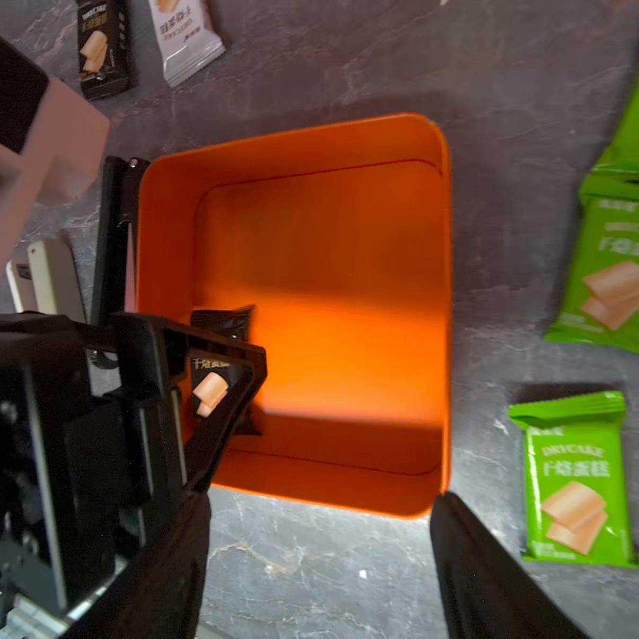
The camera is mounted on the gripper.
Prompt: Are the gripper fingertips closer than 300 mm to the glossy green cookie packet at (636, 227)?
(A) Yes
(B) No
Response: (A) Yes

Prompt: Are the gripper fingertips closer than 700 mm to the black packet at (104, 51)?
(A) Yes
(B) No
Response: (A) Yes

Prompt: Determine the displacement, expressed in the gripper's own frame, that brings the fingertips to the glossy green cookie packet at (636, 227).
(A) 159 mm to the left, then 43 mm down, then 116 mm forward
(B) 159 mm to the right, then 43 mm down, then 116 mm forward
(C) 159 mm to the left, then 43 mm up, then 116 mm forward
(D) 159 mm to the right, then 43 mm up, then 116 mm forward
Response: (D) 159 mm to the right, then 43 mm up, then 116 mm forward

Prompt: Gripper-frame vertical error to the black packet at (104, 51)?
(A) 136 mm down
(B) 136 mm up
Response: (B) 136 mm up

